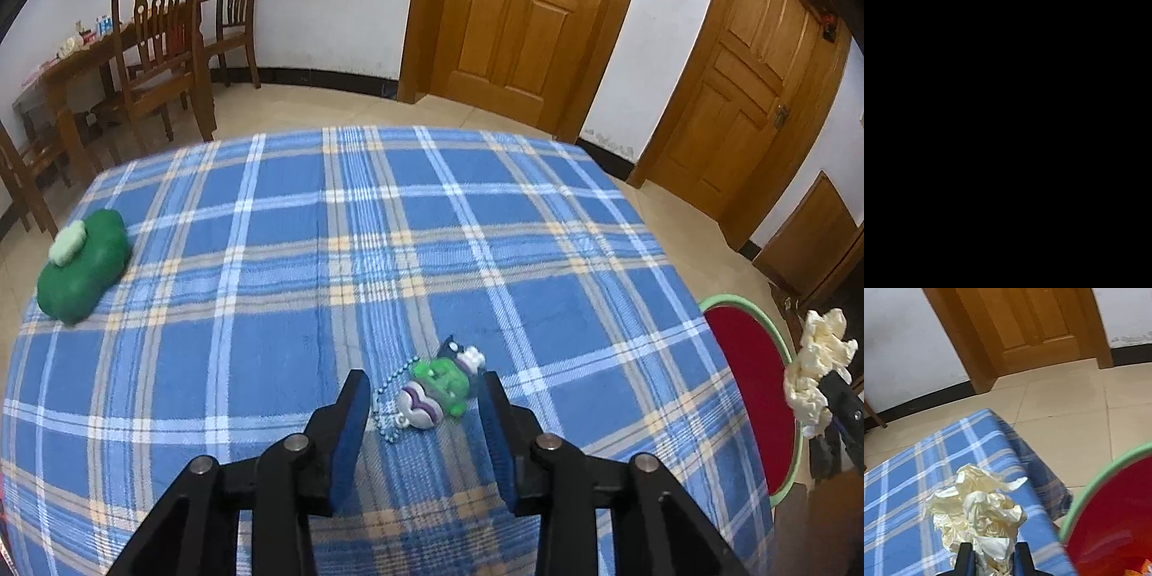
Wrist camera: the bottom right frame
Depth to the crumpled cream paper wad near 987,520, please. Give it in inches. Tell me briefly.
The crumpled cream paper wad near 987,520 is at a depth of 4.7in.
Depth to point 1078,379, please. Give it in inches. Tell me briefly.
Point 1078,379 is at a depth of 65.2in.
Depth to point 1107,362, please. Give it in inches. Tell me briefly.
Point 1107,362 is at a depth of 64.4in.
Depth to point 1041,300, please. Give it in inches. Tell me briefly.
Point 1041,300 is at a depth of 66.7in.
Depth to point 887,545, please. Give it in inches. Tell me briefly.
Point 887,545 is at a depth of 10.6in.
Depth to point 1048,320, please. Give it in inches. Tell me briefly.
Point 1048,320 is at a depth of 70.0in.
